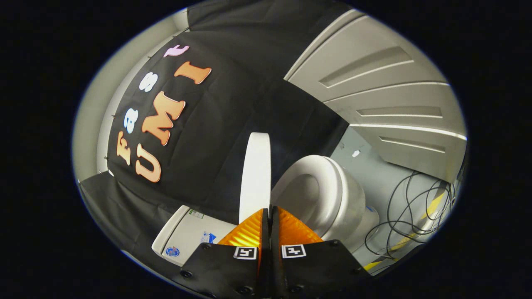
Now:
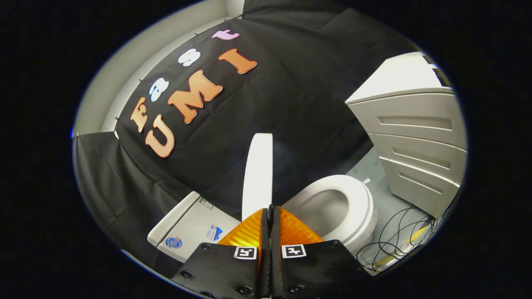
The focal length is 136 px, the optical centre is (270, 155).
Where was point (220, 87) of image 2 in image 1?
[183, 102]
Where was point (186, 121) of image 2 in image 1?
[163, 143]
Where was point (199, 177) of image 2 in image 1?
[193, 191]
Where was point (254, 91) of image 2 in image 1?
[214, 97]
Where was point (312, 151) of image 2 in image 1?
[290, 139]
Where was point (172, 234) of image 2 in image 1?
[169, 244]
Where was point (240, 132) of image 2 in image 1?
[213, 139]
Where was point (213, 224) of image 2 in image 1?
[205, 231]
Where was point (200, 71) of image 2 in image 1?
[161, 92]
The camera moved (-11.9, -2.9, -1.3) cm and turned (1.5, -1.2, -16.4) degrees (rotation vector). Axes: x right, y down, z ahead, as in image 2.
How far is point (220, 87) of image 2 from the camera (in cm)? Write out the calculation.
In image 1: (183, 102)
Lens distortion: too large to triangulate
Depth by eye ≈ 82.9 cm
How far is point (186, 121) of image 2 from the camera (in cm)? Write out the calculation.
In image 1: (163, 143)
Lens distortion: too large to triangulate
Depth by eye ≈ 87.0 cm
